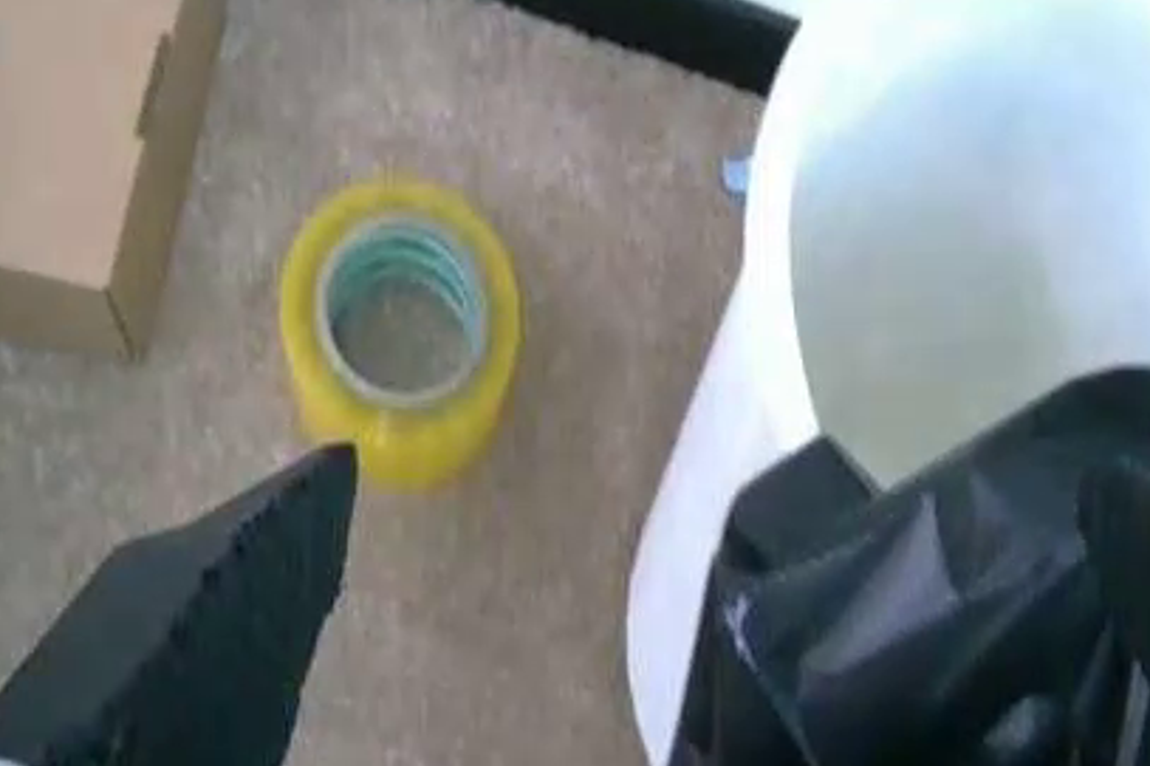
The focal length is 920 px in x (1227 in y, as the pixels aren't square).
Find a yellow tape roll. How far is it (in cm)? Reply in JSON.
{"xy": [413, 445], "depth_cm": 46.5}
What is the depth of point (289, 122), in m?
0.541
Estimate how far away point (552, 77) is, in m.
0.602
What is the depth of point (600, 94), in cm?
60.8
